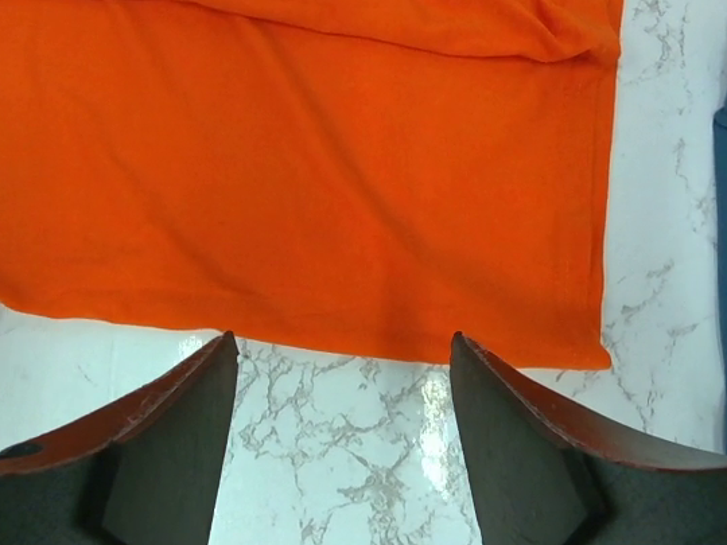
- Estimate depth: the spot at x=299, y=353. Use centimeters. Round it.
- The spot at x=299, y=353 sits about 28 centimeters away.
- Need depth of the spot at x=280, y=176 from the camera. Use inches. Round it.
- Around 12 inches.
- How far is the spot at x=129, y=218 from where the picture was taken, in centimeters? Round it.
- Around 29 centimeters.
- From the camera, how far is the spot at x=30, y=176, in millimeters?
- Roughly 296 millimeters.
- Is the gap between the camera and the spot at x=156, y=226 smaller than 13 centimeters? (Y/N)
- N
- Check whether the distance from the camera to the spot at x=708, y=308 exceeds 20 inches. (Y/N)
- N
